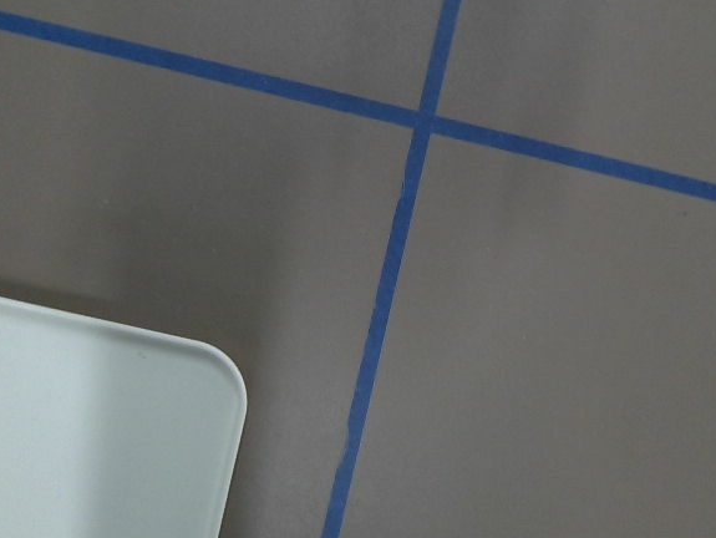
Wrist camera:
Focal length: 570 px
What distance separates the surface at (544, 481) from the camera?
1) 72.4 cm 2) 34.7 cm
2)
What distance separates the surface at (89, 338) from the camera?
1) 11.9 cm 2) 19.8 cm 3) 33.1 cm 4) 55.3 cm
3)
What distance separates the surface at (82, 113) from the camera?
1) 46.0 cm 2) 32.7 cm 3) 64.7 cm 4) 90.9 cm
2)
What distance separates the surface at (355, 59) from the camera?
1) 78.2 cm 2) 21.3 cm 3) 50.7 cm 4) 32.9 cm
4)
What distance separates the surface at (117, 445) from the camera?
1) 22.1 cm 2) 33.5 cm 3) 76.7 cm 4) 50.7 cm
2)
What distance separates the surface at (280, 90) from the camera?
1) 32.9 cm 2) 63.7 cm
1)
